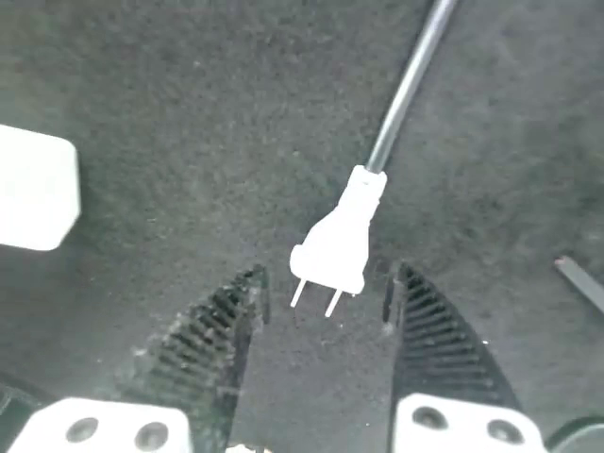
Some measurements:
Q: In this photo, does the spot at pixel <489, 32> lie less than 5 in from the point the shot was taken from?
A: yes
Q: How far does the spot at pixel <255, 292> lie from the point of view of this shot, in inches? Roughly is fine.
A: 4 in
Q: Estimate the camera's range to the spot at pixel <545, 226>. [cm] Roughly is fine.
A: 13 cm
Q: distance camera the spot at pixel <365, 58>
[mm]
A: 105 mm
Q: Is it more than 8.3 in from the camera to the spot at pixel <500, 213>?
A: no
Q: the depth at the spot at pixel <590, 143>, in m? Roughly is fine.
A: 0.11 m
